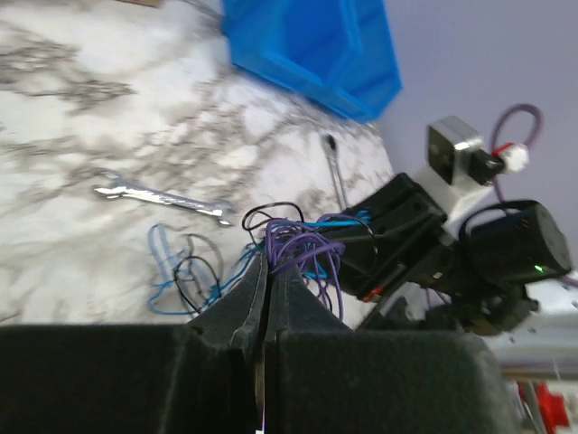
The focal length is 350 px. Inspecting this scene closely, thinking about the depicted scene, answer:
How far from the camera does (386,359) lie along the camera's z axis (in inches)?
1.23

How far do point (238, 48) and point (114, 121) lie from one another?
19.7 cm

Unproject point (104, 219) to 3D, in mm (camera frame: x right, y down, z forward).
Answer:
(-157, -2, 294)

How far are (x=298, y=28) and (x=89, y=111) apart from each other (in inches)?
14.66

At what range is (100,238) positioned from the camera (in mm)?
289

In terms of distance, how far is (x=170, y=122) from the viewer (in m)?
0.368

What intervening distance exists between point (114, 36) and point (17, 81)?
0.109 m

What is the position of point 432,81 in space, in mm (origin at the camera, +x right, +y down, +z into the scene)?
(285, -282, 710)

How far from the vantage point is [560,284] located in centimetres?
35.4

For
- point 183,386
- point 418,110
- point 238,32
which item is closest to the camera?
point 183,386

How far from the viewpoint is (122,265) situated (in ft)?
0.973

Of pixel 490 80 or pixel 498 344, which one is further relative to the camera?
pixel 490 80

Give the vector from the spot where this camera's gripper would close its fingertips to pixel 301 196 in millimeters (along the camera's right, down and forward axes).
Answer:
(20, -54, 360)

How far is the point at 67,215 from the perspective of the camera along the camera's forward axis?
0.897 feet

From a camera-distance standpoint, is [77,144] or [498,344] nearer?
[77,144]

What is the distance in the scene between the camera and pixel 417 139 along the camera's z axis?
758 millimetres

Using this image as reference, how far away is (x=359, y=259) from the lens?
0.287 metres

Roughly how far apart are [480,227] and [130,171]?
322mm

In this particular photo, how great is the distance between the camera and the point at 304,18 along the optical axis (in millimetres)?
545

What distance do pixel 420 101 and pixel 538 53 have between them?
0.208 metres

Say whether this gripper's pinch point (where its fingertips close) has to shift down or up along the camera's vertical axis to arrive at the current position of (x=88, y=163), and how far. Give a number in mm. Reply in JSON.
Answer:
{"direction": "up", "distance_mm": 67}

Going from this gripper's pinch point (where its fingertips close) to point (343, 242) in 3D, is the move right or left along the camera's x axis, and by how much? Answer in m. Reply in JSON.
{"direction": "right", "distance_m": 0.047}

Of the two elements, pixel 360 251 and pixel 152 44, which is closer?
pixel 360 251

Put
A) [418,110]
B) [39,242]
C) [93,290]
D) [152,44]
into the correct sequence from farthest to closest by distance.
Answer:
[418,110], [152,44], [93,290], [39,242]

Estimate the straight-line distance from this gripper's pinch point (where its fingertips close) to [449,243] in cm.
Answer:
19.1

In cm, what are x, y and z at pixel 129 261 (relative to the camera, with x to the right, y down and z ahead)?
(-13.9, 3.5, 30.2)

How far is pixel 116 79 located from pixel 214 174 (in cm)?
13.1
